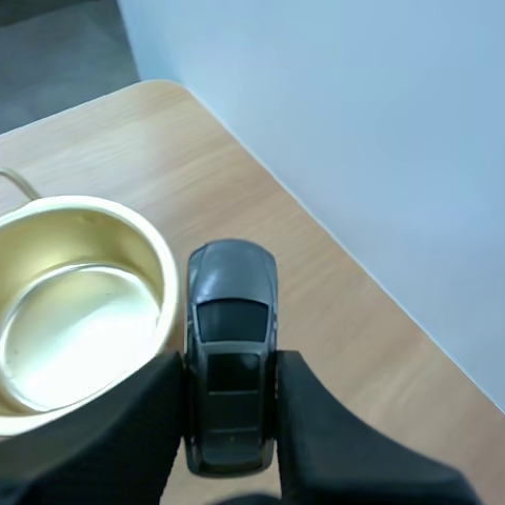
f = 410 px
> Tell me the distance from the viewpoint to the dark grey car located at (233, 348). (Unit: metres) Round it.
It's about 0.11 m away.
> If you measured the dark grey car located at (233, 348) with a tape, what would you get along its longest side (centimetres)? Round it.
Approximately 7 cm.
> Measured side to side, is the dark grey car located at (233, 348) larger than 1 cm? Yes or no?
Yes.
